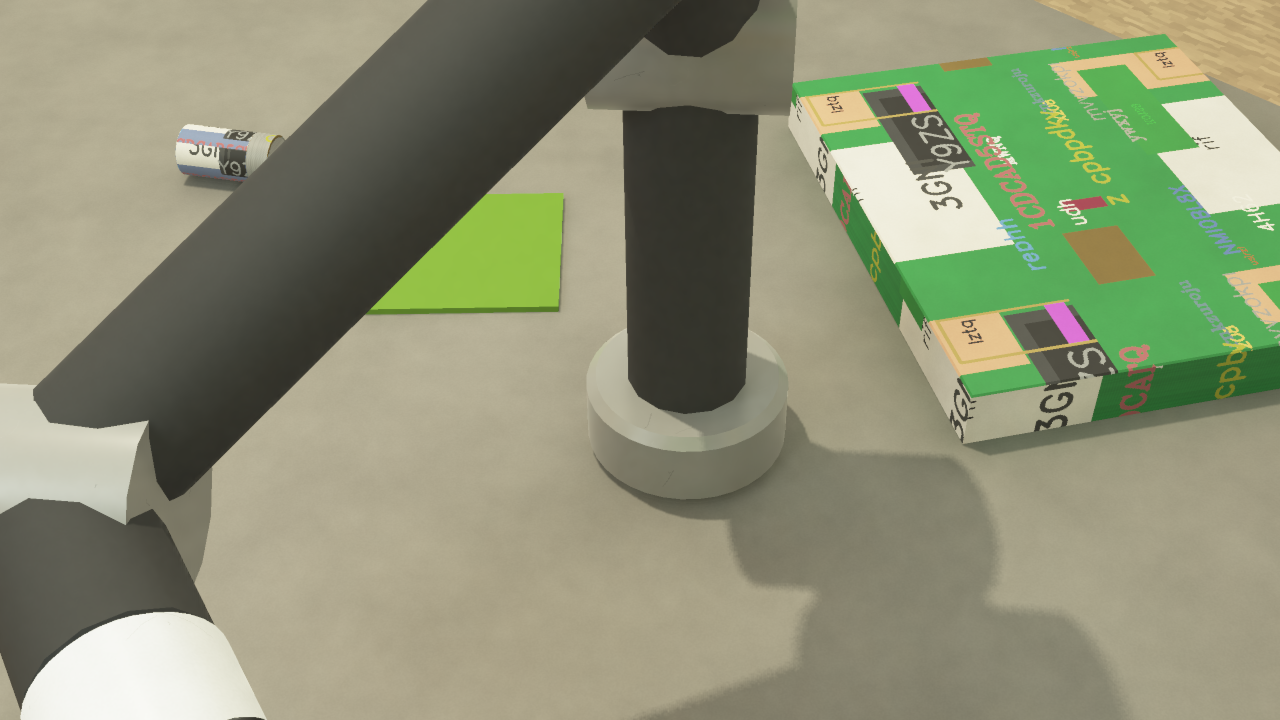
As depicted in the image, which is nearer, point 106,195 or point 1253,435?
point 1253,435

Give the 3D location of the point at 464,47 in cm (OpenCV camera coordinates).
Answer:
(-4.6, -8.2, 39.5)

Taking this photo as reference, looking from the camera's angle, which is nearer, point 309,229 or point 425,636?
point 309,229

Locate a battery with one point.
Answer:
(223, 151)

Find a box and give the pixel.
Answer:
[1059,228]

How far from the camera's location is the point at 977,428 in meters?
0.62

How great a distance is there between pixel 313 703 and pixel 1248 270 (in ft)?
1.45

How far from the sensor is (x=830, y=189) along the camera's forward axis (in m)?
0.75

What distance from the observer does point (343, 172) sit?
15.49 inches

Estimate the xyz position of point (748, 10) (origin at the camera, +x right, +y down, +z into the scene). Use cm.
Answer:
(3.4, -10.9, 46.8)

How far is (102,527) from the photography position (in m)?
0.38

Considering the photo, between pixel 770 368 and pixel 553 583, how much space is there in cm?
12.5

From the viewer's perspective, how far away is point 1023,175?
0.73m

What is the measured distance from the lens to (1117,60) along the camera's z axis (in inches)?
31.69

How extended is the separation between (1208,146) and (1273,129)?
0.09 metres

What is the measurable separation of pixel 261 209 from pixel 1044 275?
391mm

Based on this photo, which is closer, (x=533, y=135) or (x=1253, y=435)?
(x=533, y=135)

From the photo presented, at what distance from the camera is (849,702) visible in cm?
53.5

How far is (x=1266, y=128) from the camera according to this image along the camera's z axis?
0.81 metres
